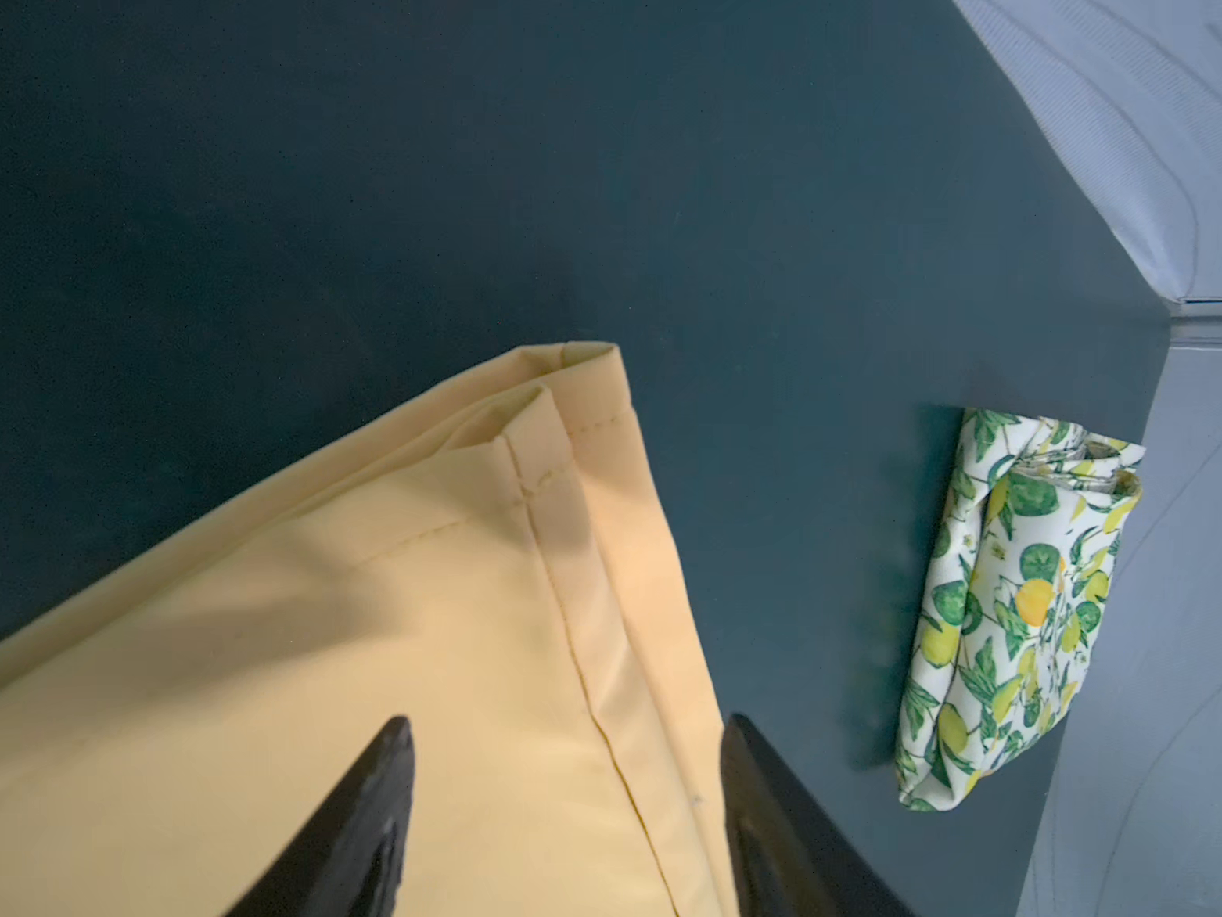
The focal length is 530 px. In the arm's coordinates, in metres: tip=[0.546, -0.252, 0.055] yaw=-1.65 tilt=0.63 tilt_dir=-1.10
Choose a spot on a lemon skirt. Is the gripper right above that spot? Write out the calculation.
Lemon skirt: at (444, 575)
Going straight down, the gripper lands at: (482, 668)
Gap right in the image ≈ -0.009 m
Gap up in the image ≈ 0.023 m
Image right, in the arm's axes = (cos(yaw), sin(yaw)) = (cos(-1.65), sin(-1.65)) = (-0.079, -0.997)
Image up, in the arm's axes = (-sin(yaw), cos(yaw)) = (0.997, -0.079)
Move = gap right * image right + gap up * image up = -0.009 * (-0.079, -0.997) + 0.023 * (0.997, -0.079) = (0.024, 0.007) m
New position = tip + move = (0.546, -0.252) + (0.024, 0.007) = (0.570, -0.245) m
Distance to move = sqrt(0.024^2 + 0.007^2) = 0.025 m
Lined up (within 0.02 m)? 0.025 >= 0.02, so no
